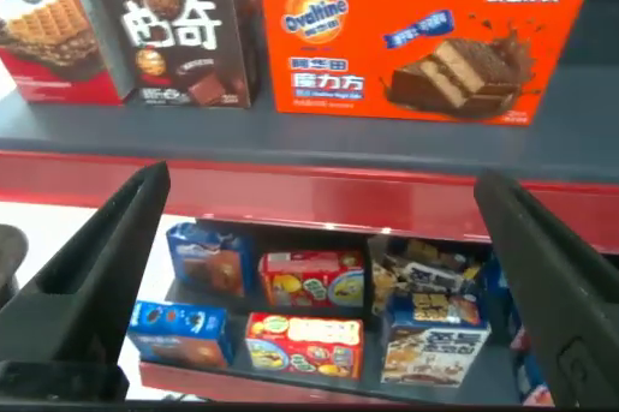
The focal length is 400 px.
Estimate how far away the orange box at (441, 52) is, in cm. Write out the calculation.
Actual size ≈ 17.1 cm
Edge pixels: (269, 52), (559, 52)
Apparent size = 559 − 269 = 290 px
Distance = focal length × actual size ÷ apparent size = 400 × 17.1 ÷ 290 = 23.6 cm
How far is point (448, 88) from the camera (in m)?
0.25
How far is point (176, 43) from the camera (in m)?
0.26
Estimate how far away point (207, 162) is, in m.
0.26
